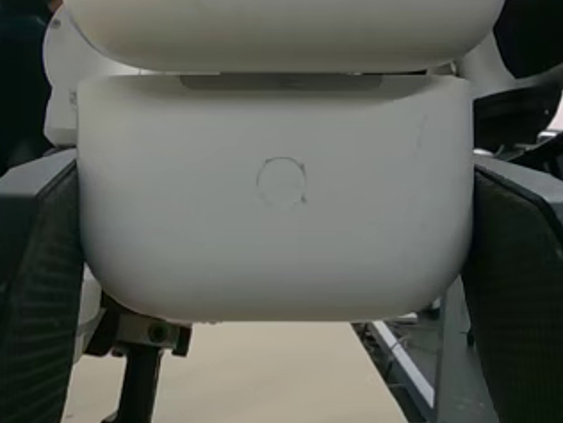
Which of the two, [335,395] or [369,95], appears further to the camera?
[335,395]

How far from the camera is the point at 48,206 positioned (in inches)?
3.09

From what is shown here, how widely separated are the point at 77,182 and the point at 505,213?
54 mm

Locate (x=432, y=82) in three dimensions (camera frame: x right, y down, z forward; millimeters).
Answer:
(19, -16, 88)

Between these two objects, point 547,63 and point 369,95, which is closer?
point 369,95

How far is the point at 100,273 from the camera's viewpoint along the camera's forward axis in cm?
9.0

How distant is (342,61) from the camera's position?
8.2cm

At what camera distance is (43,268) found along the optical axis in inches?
2.96

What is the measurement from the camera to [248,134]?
0.084 m

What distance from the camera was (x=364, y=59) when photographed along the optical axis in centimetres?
8.2

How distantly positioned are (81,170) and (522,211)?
55 mm

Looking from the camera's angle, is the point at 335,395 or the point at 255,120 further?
the point at 335,395

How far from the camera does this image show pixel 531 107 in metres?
0.316

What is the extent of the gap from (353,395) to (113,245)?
0.368 meters

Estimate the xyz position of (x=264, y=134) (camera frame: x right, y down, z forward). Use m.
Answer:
(-0.002, -0.009, 0.085)

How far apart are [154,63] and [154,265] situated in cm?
2.5

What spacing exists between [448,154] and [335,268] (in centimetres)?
2.0

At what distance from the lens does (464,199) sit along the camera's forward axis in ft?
0.296

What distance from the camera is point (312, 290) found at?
0.288 feet

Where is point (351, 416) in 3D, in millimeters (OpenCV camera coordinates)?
(38, 115, 411)

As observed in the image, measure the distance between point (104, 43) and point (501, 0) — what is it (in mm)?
48
